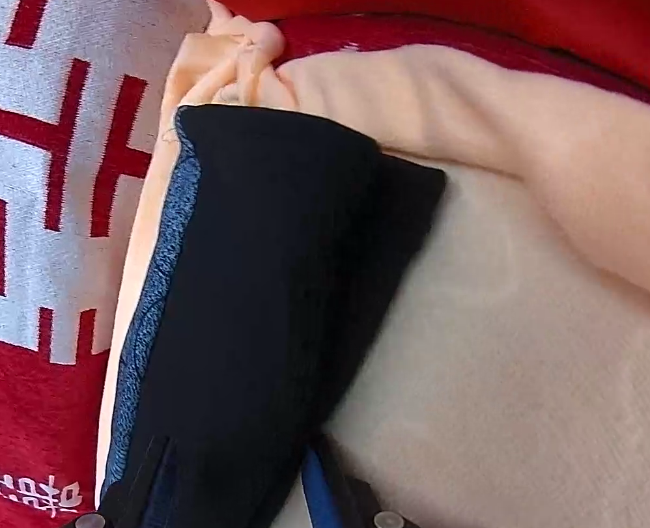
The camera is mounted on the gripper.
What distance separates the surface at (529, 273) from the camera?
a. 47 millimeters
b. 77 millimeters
b
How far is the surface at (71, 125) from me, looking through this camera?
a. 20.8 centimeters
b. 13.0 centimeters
a
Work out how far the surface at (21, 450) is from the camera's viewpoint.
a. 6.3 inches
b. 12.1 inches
b
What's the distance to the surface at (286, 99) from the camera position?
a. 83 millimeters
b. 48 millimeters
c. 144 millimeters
c
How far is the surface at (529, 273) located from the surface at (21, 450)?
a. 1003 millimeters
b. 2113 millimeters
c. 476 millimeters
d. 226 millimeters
c
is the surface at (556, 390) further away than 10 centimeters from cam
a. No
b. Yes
a
